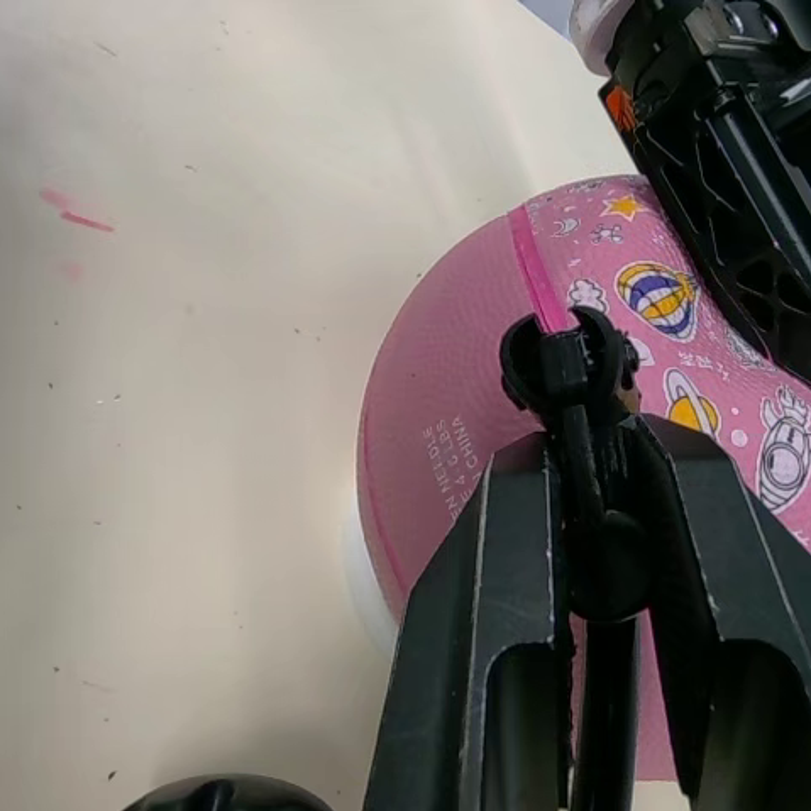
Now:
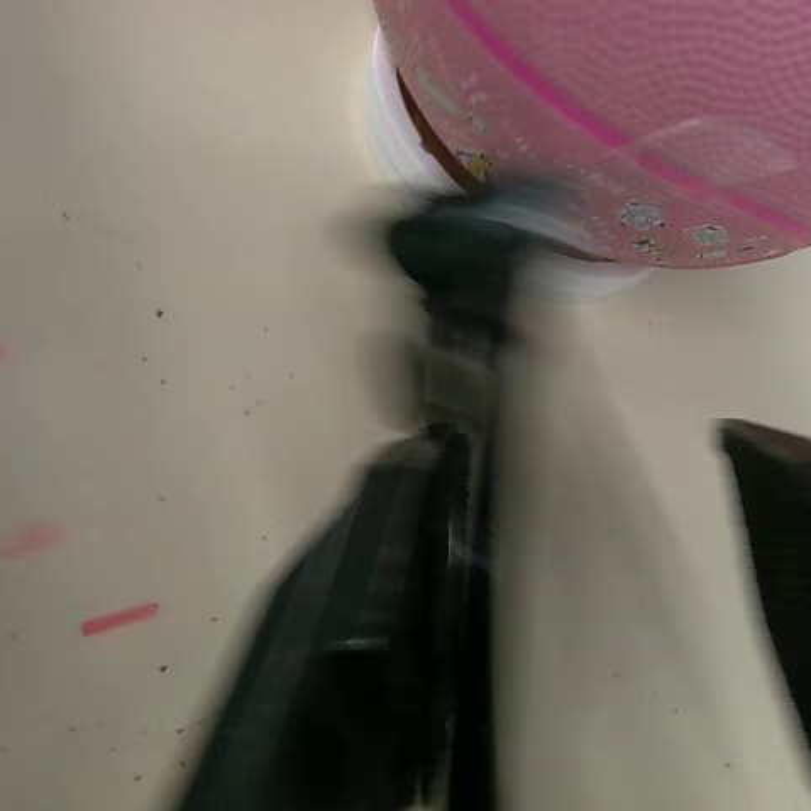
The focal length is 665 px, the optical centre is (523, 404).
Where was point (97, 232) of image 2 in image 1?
[81, 709]
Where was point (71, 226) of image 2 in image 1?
[61, 704]
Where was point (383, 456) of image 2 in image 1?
on the gripper
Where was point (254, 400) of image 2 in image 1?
out of view
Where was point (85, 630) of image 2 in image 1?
out of view
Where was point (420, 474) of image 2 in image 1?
on the gripper
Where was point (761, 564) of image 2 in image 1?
on the gripper
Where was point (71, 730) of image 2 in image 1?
out of view
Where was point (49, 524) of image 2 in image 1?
out of view
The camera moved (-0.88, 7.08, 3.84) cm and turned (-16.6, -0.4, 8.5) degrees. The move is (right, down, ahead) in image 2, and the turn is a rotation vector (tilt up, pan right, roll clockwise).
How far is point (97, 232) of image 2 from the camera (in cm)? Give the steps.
Match in image 1: (81, 709)
Lens distortion: small
Without the rotation = (81, 709) rotated by (16.6, 0.4, -8.5) degrees = (160, 551)
Parallax in y = 551 − 232 = 319 px
Pixels from centre = 551 − 404 = 147 px
Depth = (focal length × move down − pixels from centre × move ahead) / parallax = (665 × 7.08 − 147 × 3.84) / 319 = (4708.2 − 564.48) / 319 = 4143.72 / 319 = 13.0 cm
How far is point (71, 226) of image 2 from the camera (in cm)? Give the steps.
Match in image 1: (61, 704)
Lens distortion: small
Without the rotation = (61, 704) rotated by (16.6, 0.4, -8.5) degrees = (141, 550)
Parallax in y = 550 − 226 = 324 px
Pixels from centre = 550 − 404 = 146 px
Depth = (focal length × move down − pixels from centre × move ahead) / parallax = (665 × 7.08 − 146 × 3.84) / 324 = (4708.2 − 560.64) / 324 = 4147.56 / 324 = 12.8 cm
